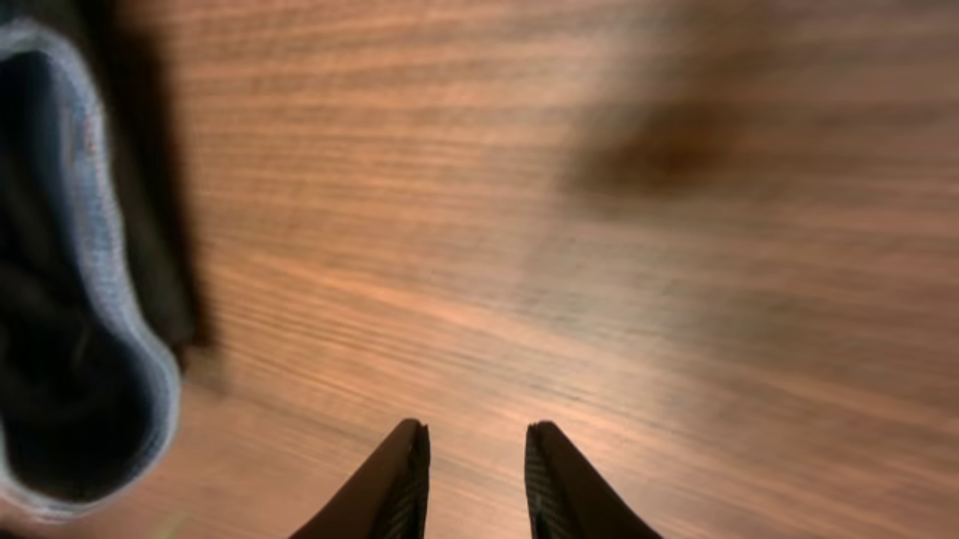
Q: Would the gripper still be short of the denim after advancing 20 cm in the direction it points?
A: No.
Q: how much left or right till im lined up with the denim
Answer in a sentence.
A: My estimate is 13.5 cm to the left.
